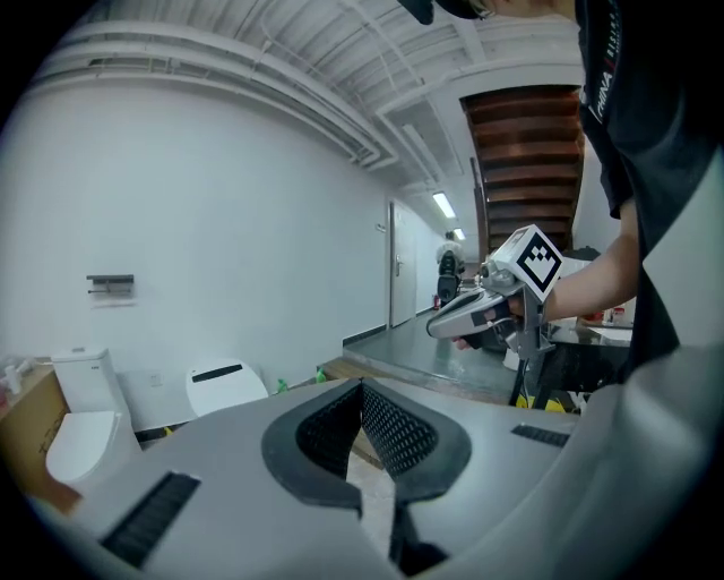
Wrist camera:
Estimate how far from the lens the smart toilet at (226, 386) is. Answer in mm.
700 millimetres
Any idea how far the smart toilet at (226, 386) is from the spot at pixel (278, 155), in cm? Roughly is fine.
173 centimetres
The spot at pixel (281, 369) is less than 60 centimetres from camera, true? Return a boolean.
false
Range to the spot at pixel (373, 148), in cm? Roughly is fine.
161 centimetres
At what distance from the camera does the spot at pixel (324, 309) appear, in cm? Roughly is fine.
163 centimetres
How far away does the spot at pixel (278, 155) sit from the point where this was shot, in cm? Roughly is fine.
116 centimetres
